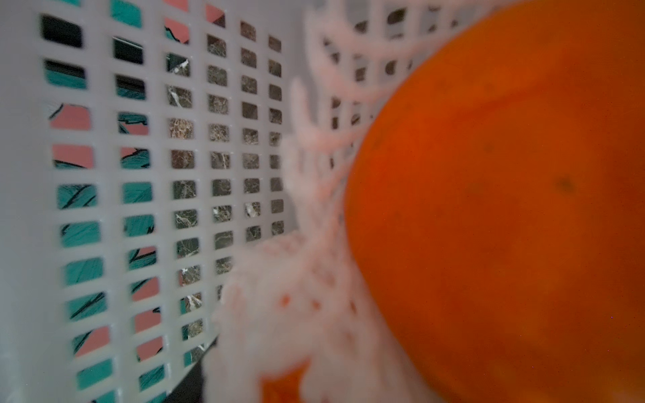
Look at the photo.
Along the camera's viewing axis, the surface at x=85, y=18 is 6.4 centimeters out.
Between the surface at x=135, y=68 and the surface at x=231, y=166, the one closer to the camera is the surface at x=135, y=68.
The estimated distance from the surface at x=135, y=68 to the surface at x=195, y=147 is 2.8 centimeters.
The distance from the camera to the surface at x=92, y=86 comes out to 6.5 centimeters.
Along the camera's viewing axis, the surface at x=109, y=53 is 6.8 centimeters out.
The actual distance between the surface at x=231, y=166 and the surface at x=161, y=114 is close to 3.0 centimeters.
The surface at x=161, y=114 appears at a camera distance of 7.8 centimeters.
